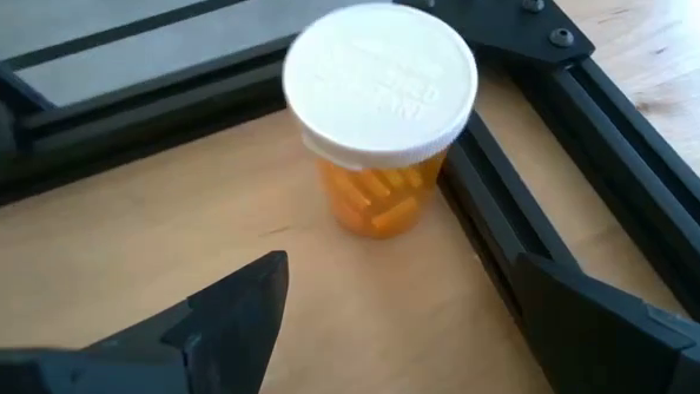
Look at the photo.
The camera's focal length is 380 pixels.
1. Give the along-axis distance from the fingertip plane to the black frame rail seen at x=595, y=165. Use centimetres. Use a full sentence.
Only counting the approach direction, the black frame rail seen at x=595, y=165 is forward of the fingertip plane by 4.4 cm.
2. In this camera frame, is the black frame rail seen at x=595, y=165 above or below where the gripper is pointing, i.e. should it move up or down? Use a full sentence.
In my own camera frame, to point at the black frame rail seen at x=595, y=165 I have to go up.
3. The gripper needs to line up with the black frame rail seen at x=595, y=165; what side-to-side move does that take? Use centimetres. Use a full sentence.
The horizontal offset in the image from the tool tip to the black frame rail seen at x=595, y=165 is 7.6 cm right.
